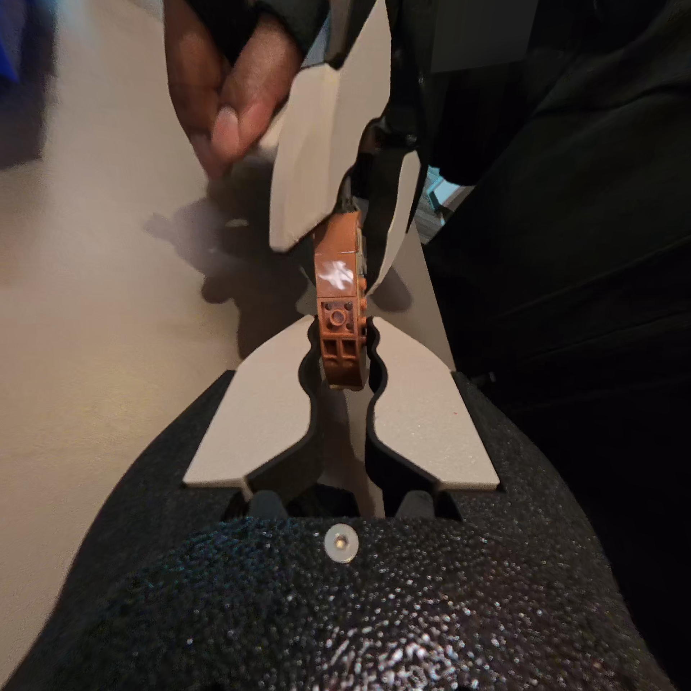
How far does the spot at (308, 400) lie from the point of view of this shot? I'd say 8.2 centimetres.
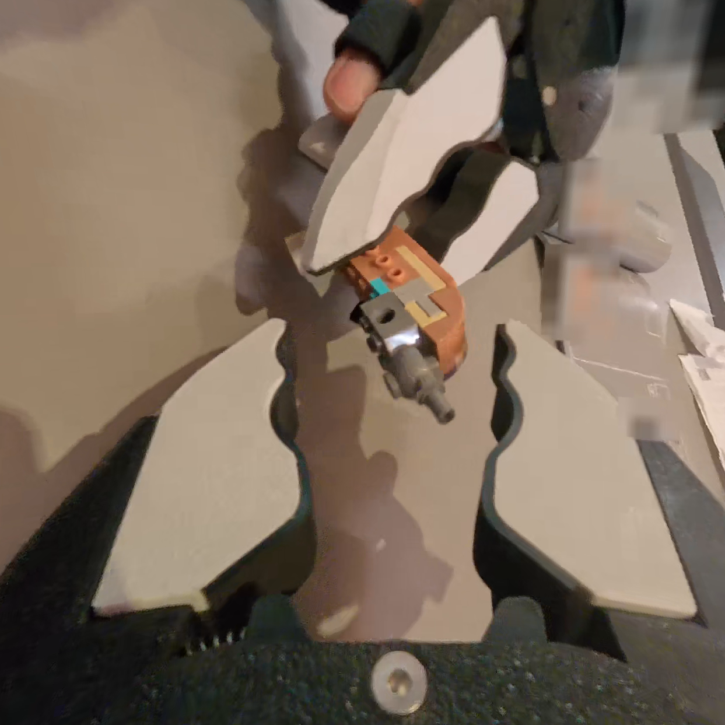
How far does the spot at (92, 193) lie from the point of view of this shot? I'd say 17.5 centimetres.
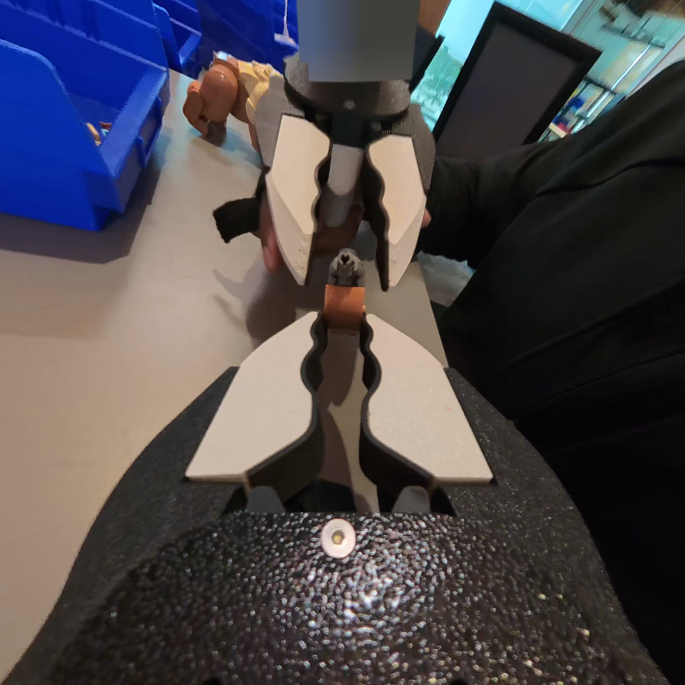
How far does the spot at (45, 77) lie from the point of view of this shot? I'd say 12.9 centimetres.
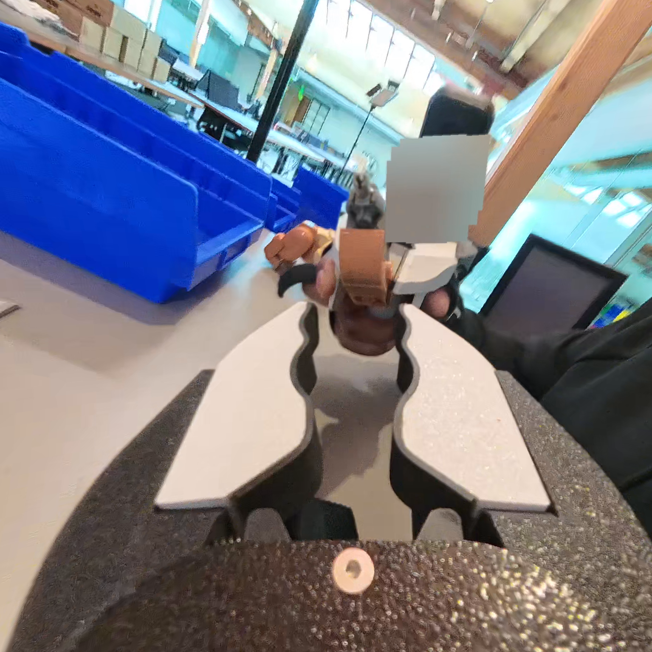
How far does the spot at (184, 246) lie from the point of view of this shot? I'd say 26.0 centimetres.
